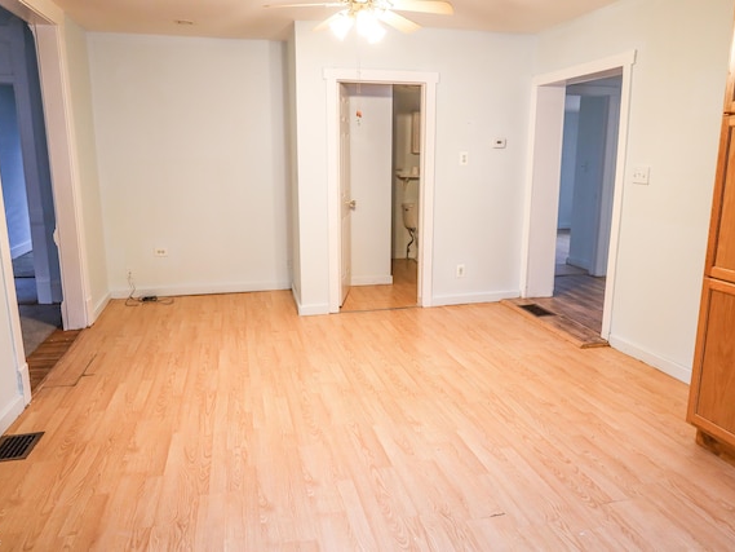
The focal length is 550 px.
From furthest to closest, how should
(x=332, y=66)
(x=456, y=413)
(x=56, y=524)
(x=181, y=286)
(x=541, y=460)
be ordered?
(x=181, y=286) → (x=332, y=66) → (x=456, y=413) → (x=541, y=460) → (x=56, y=524)

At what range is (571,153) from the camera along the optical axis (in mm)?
10177

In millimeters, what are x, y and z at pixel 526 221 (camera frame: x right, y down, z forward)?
(1490, -509, 5118)

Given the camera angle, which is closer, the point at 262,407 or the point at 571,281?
the point at 262,407

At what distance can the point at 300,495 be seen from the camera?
2.27 meters

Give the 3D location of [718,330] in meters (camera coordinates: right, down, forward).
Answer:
(1.57, 0.24, 2.42)

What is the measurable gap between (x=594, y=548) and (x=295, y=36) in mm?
4025

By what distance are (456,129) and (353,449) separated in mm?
3181

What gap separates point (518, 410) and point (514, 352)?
939 millimetres

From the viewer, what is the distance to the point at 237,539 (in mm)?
2012

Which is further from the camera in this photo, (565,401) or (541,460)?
(565,401)

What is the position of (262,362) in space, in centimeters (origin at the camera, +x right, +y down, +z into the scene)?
(-71, 59, 374)

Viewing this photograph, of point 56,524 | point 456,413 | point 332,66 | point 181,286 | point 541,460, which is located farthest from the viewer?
point 181,286

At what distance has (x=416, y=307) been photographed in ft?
16.7

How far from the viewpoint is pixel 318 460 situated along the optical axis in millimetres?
2529

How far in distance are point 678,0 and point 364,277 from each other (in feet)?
12.1

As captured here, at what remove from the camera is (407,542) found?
199 centimetres

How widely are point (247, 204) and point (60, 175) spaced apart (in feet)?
5.58

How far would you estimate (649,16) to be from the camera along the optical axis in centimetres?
349

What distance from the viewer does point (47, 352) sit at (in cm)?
390

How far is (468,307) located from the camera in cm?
508

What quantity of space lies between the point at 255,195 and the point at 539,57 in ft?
9.66

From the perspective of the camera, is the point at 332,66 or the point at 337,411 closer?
the point at 337,411
